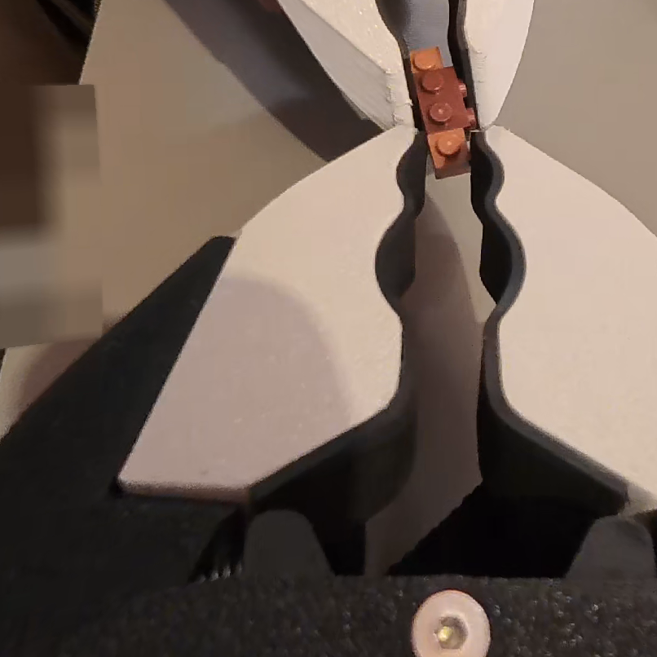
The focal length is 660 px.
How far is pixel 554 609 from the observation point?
0.182 ft

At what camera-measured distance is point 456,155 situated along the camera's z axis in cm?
13.2

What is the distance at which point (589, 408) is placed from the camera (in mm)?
72

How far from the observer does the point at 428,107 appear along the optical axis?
0.136 metres

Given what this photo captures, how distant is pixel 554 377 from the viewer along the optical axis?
2.96 inches

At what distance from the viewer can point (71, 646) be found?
64 mm
